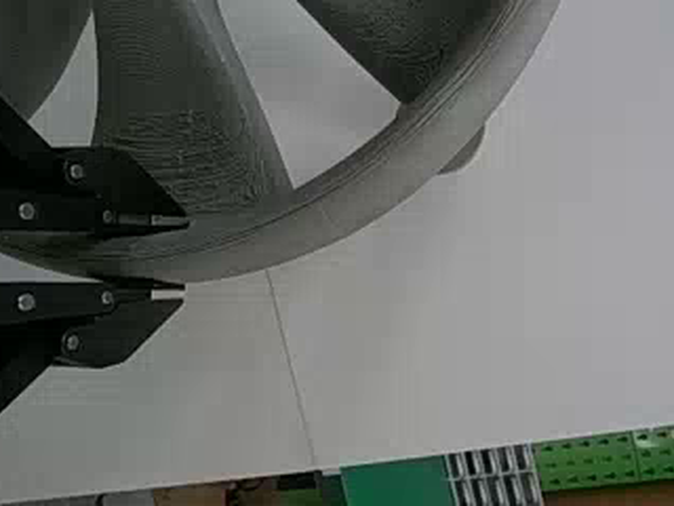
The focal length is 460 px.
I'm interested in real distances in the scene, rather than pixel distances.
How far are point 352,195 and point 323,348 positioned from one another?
0.362 meters

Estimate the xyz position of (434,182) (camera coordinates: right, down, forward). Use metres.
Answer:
(0.092, -0.066, 0.422)

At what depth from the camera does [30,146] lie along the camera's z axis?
109mm

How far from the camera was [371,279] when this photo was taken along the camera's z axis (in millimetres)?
445

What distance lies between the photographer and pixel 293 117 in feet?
1.488

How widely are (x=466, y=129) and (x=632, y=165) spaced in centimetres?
34.3

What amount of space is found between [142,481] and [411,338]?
1.180 ft

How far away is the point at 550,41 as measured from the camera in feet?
1.271

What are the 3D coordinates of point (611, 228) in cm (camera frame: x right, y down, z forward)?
(24.3, -2.2, 38.5)

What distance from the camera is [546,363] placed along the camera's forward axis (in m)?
0.408

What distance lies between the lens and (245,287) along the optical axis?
0.481 m

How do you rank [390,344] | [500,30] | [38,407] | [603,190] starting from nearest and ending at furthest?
[500,30] < [603,190] < [390,344] < [38,407]

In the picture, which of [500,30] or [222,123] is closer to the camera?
[500,30]

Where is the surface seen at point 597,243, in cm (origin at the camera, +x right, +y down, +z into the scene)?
(23.2, -0.9, 38.9)

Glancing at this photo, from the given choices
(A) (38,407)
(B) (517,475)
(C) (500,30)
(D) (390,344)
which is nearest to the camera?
(C) (500,30)

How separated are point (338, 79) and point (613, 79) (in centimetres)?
24.6

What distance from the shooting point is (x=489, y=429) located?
1.399 feet

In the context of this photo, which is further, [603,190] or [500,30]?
[603,190]

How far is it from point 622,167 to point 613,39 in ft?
0.362

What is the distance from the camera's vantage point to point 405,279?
1.432 feet

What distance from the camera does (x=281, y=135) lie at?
1.502ft

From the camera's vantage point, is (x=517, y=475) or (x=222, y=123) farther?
(x=517, y=475)

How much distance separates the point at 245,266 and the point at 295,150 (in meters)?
0.338
